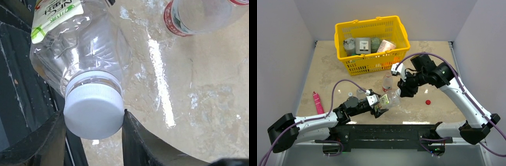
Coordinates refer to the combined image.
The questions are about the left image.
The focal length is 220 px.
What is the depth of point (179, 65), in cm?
39.3
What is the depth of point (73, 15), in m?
0.168
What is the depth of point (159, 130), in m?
0.418
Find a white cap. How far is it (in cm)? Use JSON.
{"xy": [93, 110], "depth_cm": 13.3}
